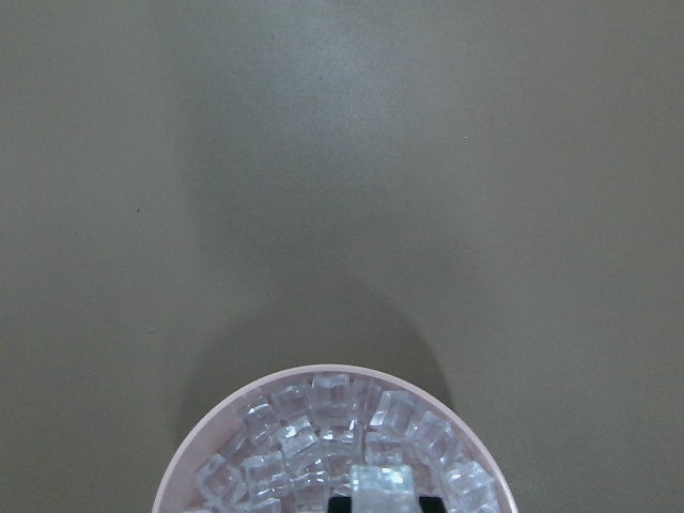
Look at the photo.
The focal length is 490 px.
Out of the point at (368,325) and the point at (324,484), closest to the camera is the point at (324,484).
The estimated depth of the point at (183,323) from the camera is 14.9 inches.
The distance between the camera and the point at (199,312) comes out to 14.9 inches.
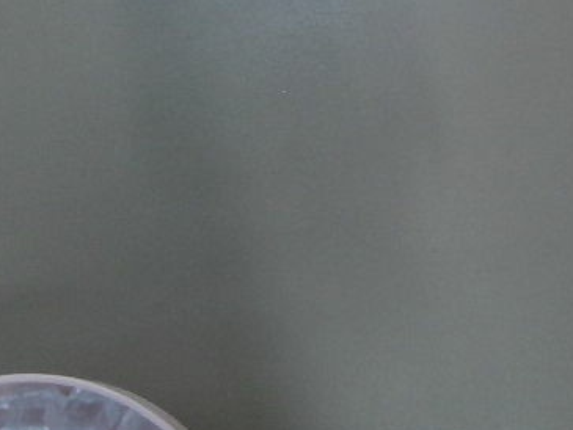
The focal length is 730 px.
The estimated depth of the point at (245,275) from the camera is 17.0 inches.
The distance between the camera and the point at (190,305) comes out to 17.0 inches.
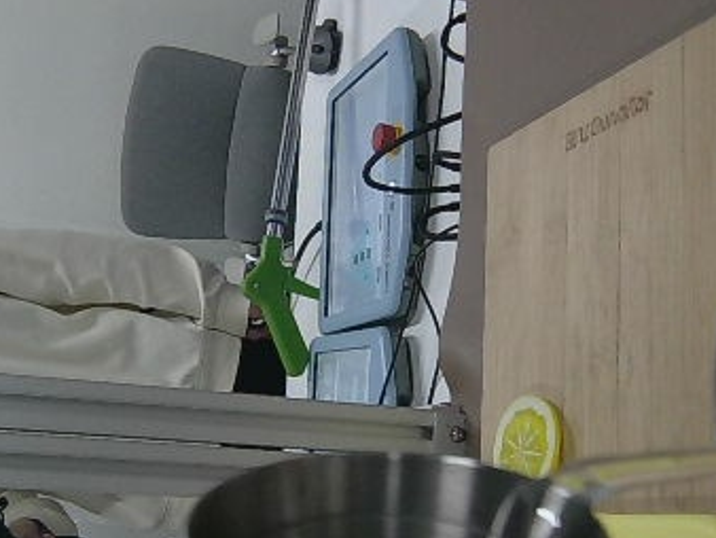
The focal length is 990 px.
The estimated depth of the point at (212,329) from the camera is 59.8 inches.
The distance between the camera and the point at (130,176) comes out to 88.8 inches.
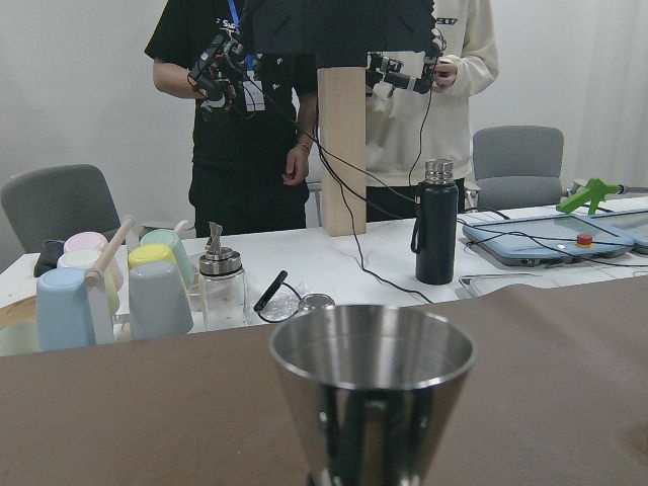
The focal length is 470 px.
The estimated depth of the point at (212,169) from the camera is 57.9 inches.
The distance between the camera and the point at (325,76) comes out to 41.3 inches.
